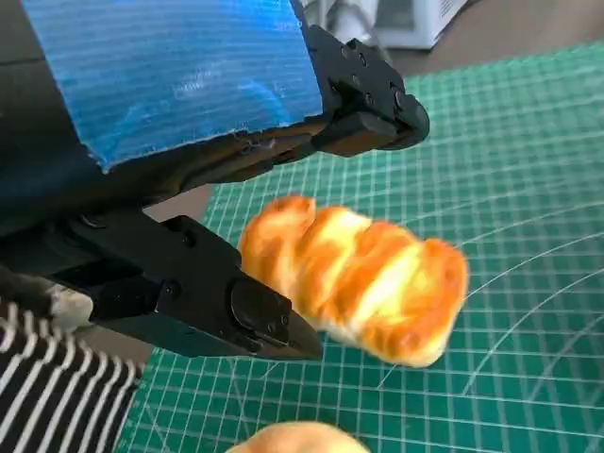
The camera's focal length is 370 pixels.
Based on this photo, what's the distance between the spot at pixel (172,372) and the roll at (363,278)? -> Just about 129 mm.
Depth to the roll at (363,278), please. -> It's about 159 mm away.
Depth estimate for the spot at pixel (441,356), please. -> Roughly 171 mm from the viewpoint.
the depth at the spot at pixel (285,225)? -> It's roughly 191 mm from the lens.
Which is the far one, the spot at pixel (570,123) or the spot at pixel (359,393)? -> The spot at pixel (570,123) is the farther one.
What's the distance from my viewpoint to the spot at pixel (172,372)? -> 212 mm or so.
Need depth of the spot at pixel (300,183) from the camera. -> Maybe 265 mm.
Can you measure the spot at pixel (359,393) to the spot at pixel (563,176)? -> About 160 mm apart.
